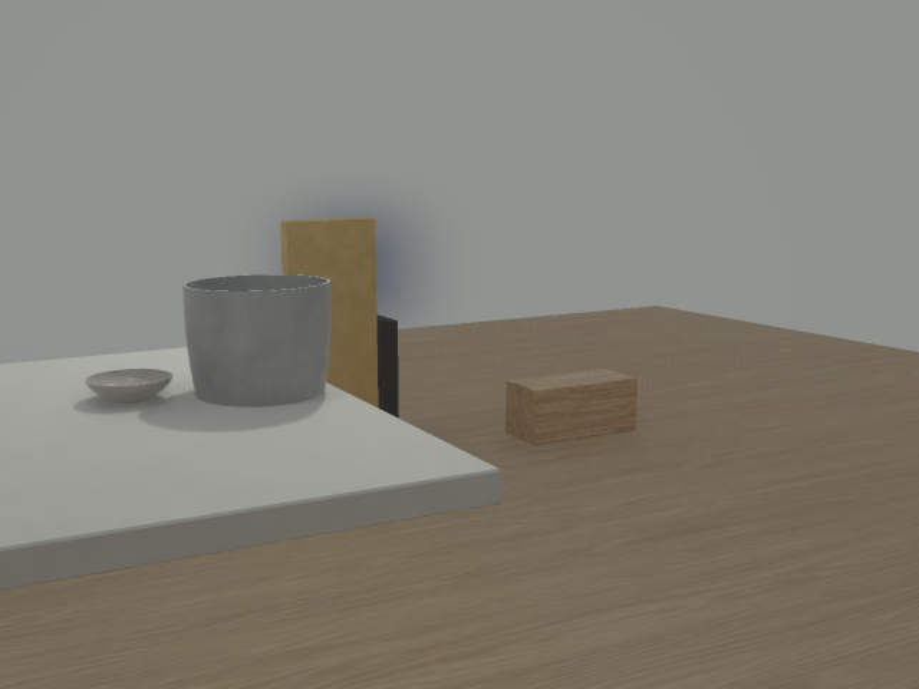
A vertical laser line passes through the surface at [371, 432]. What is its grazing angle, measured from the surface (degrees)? 90 deg.
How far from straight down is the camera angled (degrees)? 80 deg.
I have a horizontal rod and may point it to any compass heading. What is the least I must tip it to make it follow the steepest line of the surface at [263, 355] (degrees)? 86 deg.
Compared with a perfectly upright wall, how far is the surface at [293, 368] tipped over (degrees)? 6 deg.
